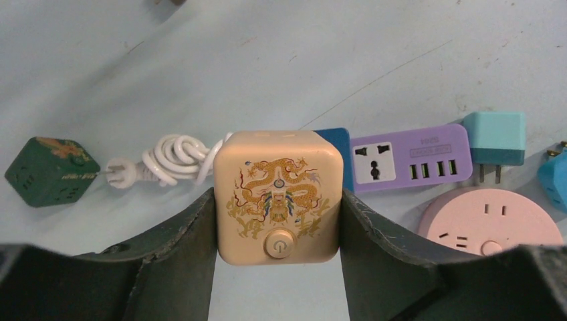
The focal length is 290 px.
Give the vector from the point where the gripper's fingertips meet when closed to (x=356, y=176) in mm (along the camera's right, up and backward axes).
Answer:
(65, 4, -106)

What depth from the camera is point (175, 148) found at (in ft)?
0.90

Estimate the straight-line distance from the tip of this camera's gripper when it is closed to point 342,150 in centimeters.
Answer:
11.2

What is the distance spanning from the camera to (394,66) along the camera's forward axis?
280mm

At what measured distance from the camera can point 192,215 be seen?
0.341 feet

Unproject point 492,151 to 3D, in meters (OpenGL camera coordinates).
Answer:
(0.172, 0.008, -0.236)

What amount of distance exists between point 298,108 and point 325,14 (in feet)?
0.33

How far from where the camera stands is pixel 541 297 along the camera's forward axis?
33 mm

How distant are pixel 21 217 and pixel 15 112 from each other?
13.8 centimetres

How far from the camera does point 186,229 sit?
91mm

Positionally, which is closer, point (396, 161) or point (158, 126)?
point (396, 161)

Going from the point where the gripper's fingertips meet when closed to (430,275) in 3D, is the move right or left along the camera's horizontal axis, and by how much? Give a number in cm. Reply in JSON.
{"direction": "right", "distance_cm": 2.8}

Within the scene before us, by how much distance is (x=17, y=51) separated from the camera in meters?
0.38

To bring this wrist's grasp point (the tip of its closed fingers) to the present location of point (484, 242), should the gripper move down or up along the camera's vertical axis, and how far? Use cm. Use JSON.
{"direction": "down", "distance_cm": 4.9}

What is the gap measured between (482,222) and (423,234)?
4.6cm

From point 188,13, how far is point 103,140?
18.2 centimetres

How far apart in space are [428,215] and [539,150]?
11.3 cm

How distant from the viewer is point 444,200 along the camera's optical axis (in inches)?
9.83

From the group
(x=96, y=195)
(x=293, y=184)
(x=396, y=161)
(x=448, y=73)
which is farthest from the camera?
(x=96, y=195)

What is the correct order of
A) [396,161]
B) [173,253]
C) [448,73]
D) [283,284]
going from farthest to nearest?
[283,284] > [448,73] > [396,161] > [173,253]

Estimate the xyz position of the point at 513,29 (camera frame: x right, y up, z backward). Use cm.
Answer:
(20.8, 12.0, -25.9)

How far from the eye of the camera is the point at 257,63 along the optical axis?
0.31 metres

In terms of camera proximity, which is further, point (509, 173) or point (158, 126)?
point (158, 126)

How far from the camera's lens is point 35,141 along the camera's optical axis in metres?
0.30

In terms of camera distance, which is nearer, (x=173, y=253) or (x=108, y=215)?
(x=173, y=253)

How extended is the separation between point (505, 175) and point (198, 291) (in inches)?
11.05

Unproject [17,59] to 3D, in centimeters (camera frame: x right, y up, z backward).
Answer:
(-35.7, 13.6, -38.0)
